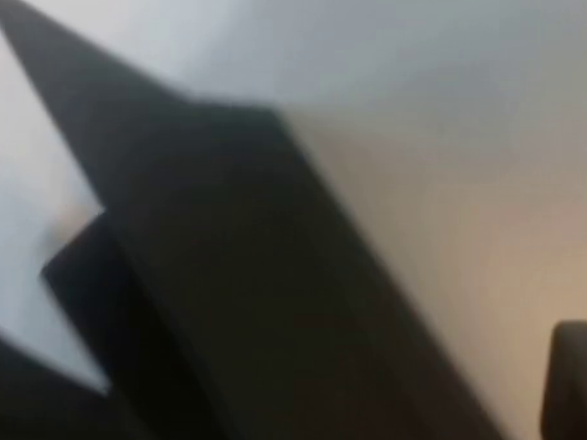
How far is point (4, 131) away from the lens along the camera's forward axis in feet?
0.979

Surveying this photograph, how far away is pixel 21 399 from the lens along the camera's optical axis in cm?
19.9

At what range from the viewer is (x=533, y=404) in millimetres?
197

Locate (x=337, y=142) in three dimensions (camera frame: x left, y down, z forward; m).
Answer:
(-0.013, -0.023, 0.226)

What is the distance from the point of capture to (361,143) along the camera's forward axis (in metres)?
0.222

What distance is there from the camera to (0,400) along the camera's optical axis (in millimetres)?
196

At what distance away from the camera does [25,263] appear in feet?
0.906

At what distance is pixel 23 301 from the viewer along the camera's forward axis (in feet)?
0.902

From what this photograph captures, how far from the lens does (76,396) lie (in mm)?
207

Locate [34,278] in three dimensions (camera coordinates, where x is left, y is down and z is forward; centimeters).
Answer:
(8.9, 2.0, 27.3)

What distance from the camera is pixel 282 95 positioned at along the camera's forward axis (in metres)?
0.236
